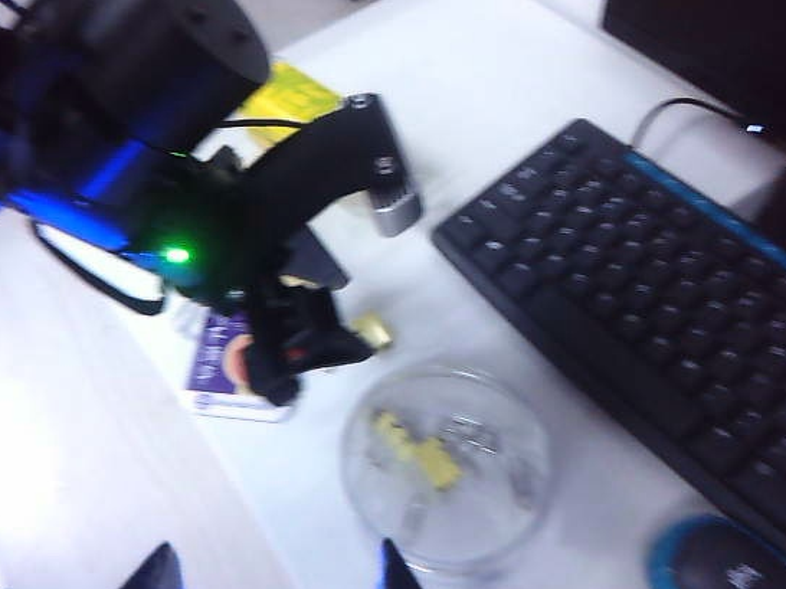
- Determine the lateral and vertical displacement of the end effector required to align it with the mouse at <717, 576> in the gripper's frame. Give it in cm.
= right by 16.9, down by 17.2
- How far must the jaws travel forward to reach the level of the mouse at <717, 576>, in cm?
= 12.1
